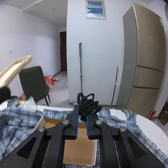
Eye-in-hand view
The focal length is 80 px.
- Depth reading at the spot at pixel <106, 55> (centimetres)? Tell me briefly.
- The spot at pixel <106, 55> sits about 118.0 centimetres away.
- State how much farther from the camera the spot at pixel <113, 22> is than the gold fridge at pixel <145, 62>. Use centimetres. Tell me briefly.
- Roughly 26.5 centimetres farther from the camera.
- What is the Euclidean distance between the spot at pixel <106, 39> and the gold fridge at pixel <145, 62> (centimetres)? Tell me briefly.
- 69.2 centimetres
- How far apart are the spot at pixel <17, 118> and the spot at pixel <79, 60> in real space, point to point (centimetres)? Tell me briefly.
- Looks like 117.8 centimetres.
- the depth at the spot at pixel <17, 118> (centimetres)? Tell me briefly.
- Maybe 25.2 centimetres.
